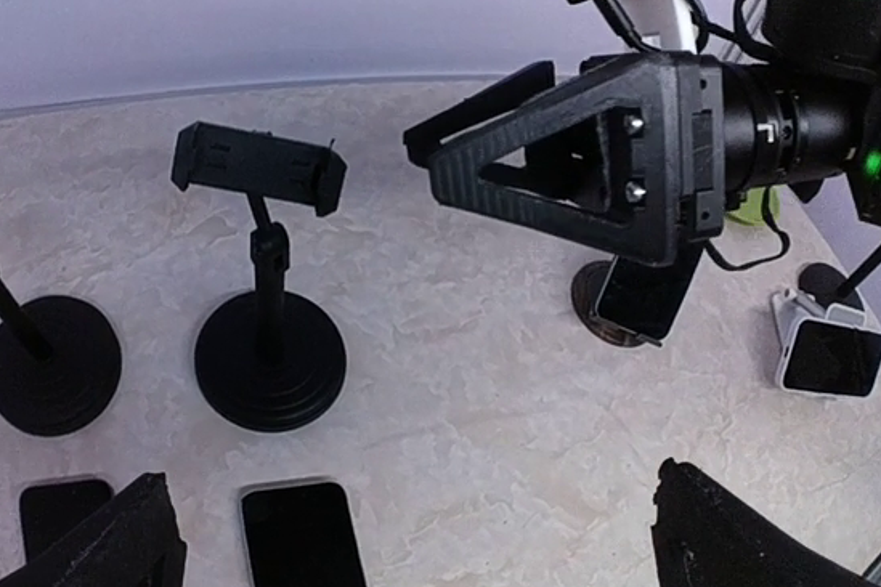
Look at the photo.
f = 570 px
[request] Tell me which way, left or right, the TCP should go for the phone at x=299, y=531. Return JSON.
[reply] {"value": "left"}
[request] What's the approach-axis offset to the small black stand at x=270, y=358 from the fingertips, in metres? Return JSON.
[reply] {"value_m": 0.243}
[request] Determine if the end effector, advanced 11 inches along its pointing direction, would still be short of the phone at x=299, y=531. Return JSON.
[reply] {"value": false}
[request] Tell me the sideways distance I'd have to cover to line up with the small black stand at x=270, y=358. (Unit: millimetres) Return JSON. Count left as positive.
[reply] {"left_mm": 98}
